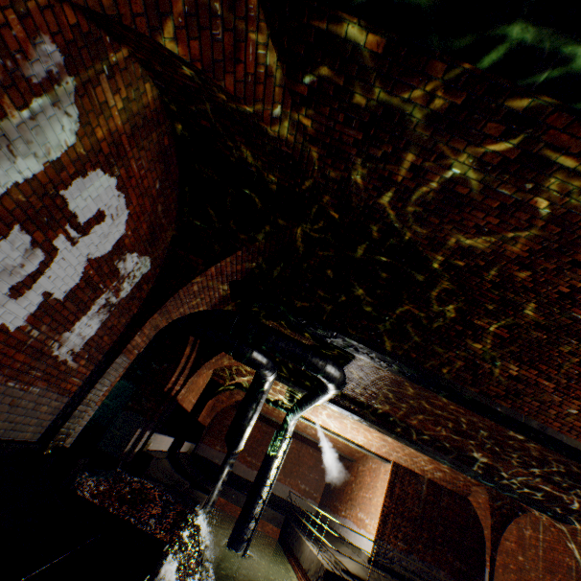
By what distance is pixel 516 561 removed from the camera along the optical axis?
11.8 meters

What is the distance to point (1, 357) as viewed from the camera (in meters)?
3.25

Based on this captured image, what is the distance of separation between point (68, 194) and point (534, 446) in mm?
10016

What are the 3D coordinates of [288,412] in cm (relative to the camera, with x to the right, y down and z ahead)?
(-10, 566, 1407)

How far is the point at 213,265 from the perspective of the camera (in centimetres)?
540

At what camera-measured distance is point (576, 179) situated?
247 cm

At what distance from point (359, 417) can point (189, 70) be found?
32.8 ft

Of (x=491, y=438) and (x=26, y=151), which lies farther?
(x=491, y=438)

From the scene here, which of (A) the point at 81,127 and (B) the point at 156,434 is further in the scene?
(B) the point at 156,434

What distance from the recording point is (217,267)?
5.49 metres

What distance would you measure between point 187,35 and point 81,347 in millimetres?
4070

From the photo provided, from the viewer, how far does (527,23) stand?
1.76 metres

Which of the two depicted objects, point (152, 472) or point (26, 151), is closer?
point (26, 151)

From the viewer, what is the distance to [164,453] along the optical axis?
39.1 feet

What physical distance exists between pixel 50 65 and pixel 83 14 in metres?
0.52

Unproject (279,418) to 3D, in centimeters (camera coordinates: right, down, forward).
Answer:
(-67, 786, 1867)

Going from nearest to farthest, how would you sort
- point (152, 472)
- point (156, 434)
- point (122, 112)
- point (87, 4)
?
point (87, 4), point (122, 112), point (152, 472), point (156, 434)

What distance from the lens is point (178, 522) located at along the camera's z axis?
7.09m

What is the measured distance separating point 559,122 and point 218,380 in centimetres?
1412

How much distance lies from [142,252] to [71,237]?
1.38m

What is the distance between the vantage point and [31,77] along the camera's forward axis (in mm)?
2404

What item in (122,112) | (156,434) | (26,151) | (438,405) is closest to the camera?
(26,151)

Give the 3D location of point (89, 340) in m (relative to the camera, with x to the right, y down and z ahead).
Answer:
(-2.95, 0.75, 4.53)
